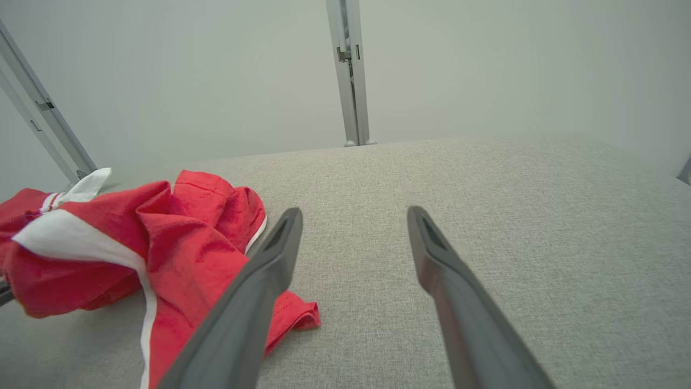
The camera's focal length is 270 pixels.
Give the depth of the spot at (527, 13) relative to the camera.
0.608 m
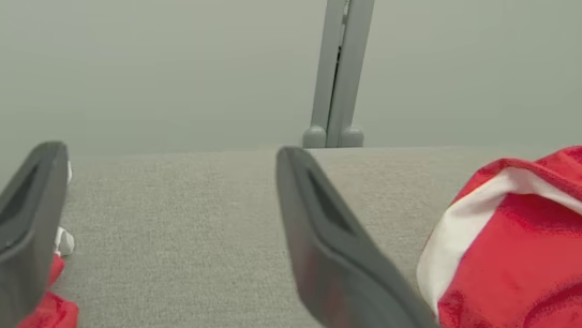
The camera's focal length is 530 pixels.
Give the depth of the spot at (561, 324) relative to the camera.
0.308 m
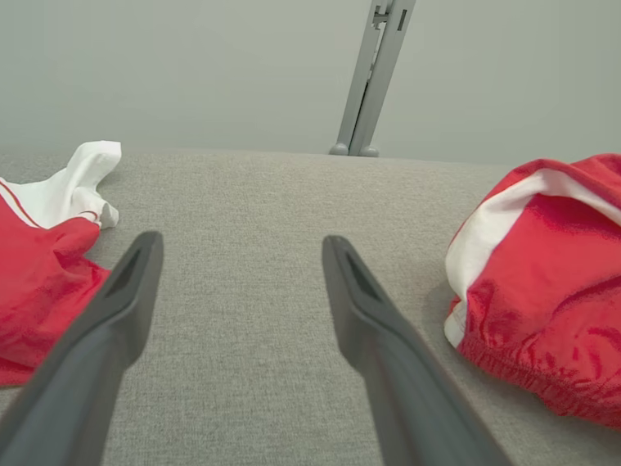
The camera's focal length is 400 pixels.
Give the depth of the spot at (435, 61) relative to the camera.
0.804 m
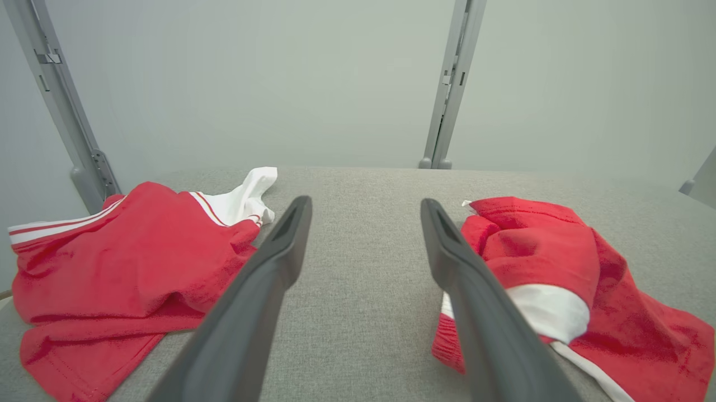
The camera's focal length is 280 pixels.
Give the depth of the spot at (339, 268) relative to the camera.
0.277 m
